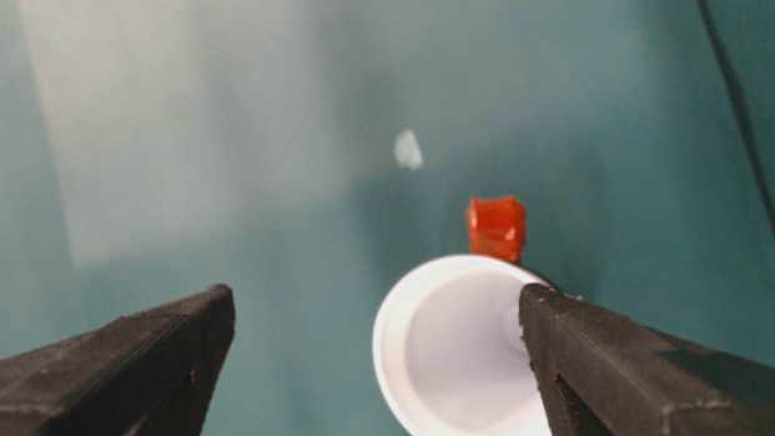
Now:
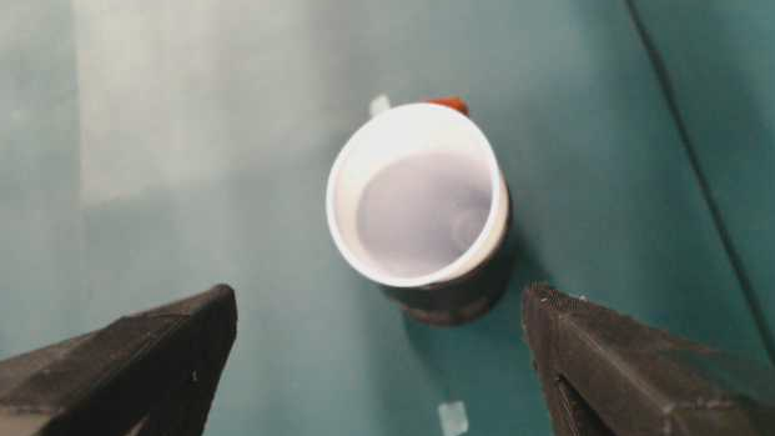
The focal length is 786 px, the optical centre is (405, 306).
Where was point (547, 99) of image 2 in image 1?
[603, 137]
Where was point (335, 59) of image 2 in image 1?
[346, 79]
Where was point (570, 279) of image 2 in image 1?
hidden
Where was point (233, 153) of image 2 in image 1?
[239, 205]
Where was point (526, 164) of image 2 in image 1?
[580, 223]
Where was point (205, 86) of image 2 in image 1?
[194, 115]
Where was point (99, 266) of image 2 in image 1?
hidden
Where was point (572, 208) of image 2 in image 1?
[634, 279]
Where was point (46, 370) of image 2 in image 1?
on the gripper
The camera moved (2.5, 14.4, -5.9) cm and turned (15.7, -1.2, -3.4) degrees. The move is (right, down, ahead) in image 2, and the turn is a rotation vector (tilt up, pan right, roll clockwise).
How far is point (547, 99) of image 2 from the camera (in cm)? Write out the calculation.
Match in image 1: (603, 137)
Lens distortion: small
Corrected for the turn = (603, 137) rotated by (-15.7, 1.2, 3.4) degrees = (620, 367)
Shift in y = 367 - 99 = 268 px
Pixels from centre = 367 - 306 = 61 px
Depth = (focal length × move down - pixels from centre × move ahead) / shift = (786 × 14.4 - 61 × (-5.9)) / 268 = (11318.4 - (-359.9)) / 268 = 11678.3 / 268 = 43.6 cm
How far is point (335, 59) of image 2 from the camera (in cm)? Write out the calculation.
Match in image 1: (346, 79)
Lens distortion: small
Corrected for the turn = (346, 79) rotated by (-15.7, 1.2, 3.4) degrees = (371, 298)
Shift in y = 298 - 59 = 239 px
Pixels from centre = 298 - 306 = -8 px
Depth = (focal length × move down - pixels from centre × move ahead) / shift = (786 × 14.4 - (-8) × (-5.9)) / 239 = (11318.4 - 47.2) / 239 = 11271.2 / 239 = 47.2 cm
